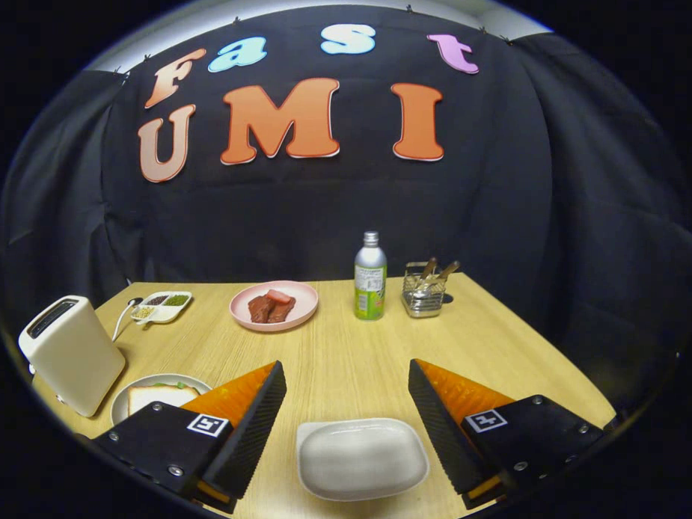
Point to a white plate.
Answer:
[122, 403]

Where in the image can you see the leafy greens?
(179,385)

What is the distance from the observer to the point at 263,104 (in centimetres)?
57.5

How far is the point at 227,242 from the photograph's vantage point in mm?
779

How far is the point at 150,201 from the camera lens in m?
0.737

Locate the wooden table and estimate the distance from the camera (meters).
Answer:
(347,352), 0.401 meters

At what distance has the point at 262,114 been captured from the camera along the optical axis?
1.942 ft

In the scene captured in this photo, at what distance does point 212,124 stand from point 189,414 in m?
0.881

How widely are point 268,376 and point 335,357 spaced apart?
0.972ft

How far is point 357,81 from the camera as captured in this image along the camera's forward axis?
0.542 m

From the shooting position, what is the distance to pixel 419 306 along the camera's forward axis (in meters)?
0.487

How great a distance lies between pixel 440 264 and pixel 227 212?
2.407 feet

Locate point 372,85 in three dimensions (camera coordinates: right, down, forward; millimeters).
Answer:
(80, -593, 545)

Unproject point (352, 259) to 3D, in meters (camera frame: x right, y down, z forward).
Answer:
(0.021, -0.002, 0.778)

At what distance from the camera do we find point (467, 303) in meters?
0.536

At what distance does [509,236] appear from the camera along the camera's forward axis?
642 millimetres

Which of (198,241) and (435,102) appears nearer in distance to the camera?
(435,102)

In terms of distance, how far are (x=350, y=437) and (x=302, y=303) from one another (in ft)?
1.273

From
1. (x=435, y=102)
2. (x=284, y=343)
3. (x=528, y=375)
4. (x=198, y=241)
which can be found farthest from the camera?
(x=198, y=241)

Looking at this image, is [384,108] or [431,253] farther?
[431,253]
